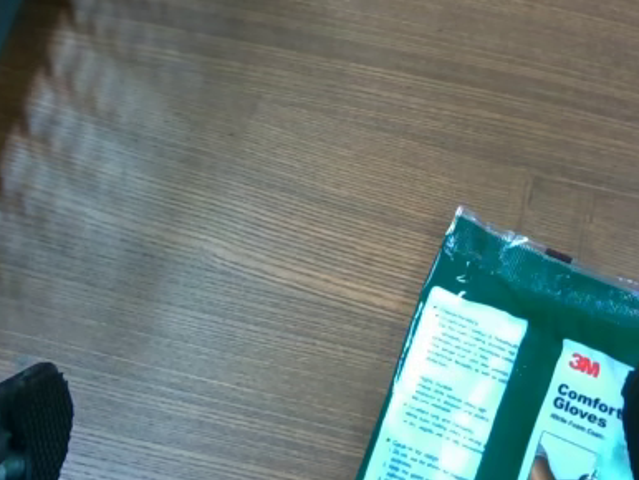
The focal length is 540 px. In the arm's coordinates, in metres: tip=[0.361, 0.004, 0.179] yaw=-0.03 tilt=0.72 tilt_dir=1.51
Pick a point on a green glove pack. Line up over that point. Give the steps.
Green glove pack: pixel (535, 331)
Where the gripper would land: (336, 363)
Error right in the image ≈ 0.101 m
Error up in the image ≈ 0.017 m
Image right, in the arm's axes = (cos(yaw), sin(yaw)) = (cos(-0.03), sin(-0.03)) = (1.000, -0.030)
Image up, in the arm's axes = (-sin(yaw), cos(yaw)) = (0.030, 1.000)
Move = error right × image right + error up × image up = 0.101 × (1.000, -0.030) + 0.017 × (0.030, 1.000) = (0.102, 0.014) m
Target = tip + move = (0.361, 0.004) + (0.102, 0.014) = (0.463, 0.018) m
Length of the move = √(0.102² + 0.014²) = 0.103 m
Lined up before moving (within 0.02 m)? 0.103 ≥ 0.02, so no
